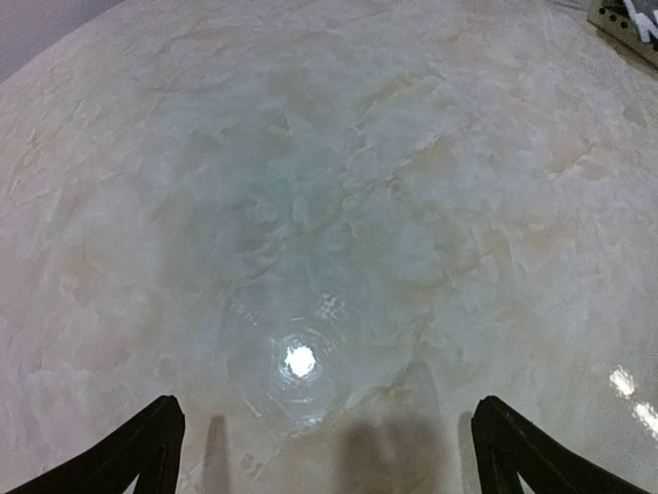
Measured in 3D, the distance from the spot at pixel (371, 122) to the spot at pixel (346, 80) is 0.04 meters.
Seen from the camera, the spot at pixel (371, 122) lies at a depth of 0.19 meters.
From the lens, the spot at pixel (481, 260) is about 0.15 meters away.
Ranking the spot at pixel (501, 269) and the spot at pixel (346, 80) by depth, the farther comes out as the spot at pixel (346, 80).
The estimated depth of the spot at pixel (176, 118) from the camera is 0.20 meters.
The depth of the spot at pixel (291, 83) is 0.21 meters.
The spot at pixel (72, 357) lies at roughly 0.13 meters from the camera.
